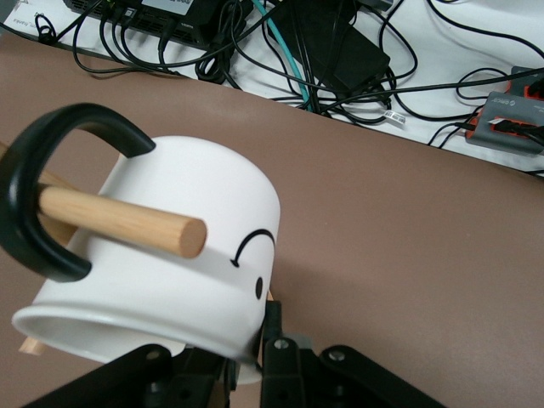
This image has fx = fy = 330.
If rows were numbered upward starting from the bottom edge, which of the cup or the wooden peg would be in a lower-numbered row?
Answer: The cup
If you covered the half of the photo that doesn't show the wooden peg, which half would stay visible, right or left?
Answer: Left
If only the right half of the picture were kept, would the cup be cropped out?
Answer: Yes
